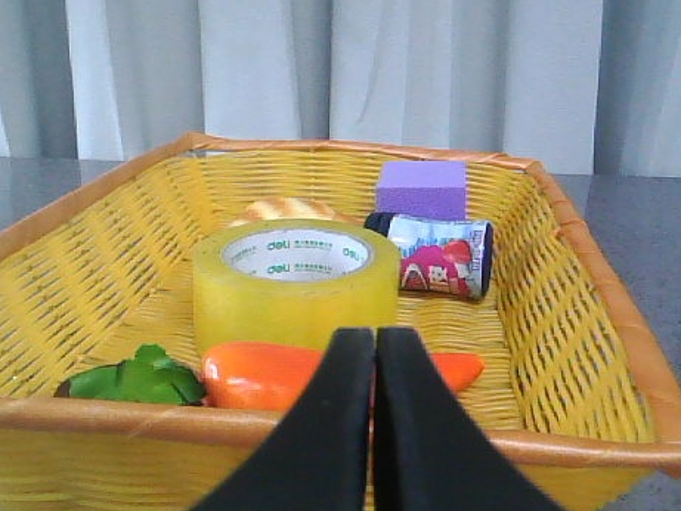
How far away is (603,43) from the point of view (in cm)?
70.2

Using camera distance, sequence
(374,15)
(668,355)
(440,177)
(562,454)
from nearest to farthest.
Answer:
(562,454) < (668,355) < (440,177) < (374,15)

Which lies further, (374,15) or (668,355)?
(374,15)

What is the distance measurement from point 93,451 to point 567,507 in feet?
0.469

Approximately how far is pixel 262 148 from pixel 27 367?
0.276 m

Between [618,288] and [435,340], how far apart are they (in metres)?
0.111

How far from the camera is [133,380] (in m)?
0.273

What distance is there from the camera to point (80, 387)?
283 mm

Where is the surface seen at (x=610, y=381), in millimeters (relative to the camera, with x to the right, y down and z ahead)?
(100, 46, 270)

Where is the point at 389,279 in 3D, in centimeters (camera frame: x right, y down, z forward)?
(2.5, 1.2, 36.6)

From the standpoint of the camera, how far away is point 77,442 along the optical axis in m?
0.218

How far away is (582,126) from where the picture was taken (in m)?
0.718

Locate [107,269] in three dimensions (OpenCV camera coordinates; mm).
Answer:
(-128, 7, 410)

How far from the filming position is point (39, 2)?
0.733 meters

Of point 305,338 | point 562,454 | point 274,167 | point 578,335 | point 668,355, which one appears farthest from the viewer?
point 274,167

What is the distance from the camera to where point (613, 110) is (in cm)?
73.0

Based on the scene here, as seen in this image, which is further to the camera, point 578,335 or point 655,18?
point 655,18

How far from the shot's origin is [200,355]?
378 millimetres

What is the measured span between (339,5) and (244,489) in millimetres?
650

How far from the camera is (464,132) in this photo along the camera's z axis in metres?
0.738

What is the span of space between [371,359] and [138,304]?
35.1cm

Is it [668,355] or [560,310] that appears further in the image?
[668,355]

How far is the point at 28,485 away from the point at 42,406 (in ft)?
0.141
